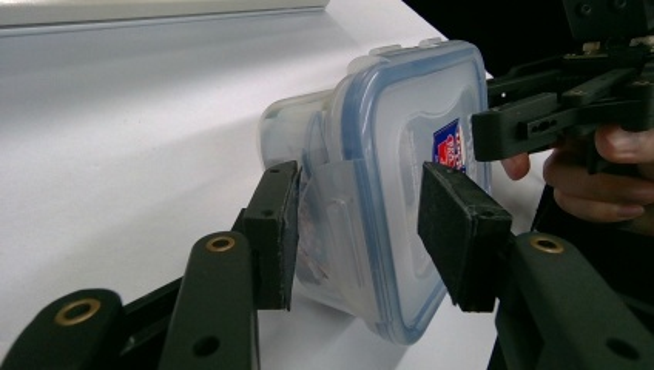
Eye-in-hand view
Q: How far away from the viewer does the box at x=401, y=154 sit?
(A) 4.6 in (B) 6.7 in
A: A
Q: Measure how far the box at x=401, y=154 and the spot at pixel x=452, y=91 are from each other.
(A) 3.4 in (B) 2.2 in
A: B
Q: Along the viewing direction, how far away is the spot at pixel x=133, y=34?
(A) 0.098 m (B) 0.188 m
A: B
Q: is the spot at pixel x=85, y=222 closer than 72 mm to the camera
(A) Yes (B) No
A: B
